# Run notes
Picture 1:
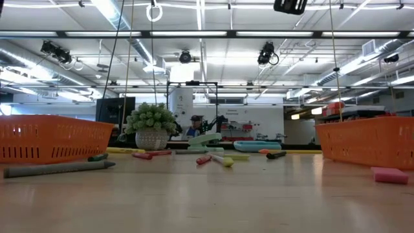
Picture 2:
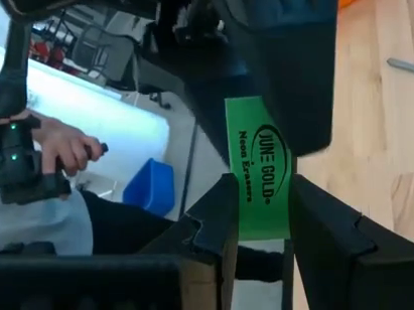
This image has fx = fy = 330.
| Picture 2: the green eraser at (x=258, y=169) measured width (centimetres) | 2 |
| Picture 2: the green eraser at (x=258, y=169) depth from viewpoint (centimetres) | 10 |
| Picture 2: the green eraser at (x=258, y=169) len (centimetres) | 5 |
